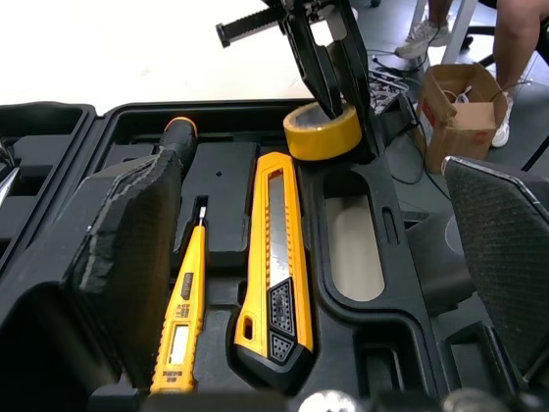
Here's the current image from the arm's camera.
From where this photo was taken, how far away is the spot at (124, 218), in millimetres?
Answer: ~64 millimetres
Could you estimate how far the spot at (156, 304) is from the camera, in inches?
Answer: ~3 inches
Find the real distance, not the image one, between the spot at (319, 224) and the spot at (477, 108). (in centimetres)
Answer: ~130 centimetres
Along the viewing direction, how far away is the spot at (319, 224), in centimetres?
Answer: ~20 centimetres
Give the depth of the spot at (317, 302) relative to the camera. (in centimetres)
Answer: ~18 centimetres
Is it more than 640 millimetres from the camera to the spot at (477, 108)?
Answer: yes
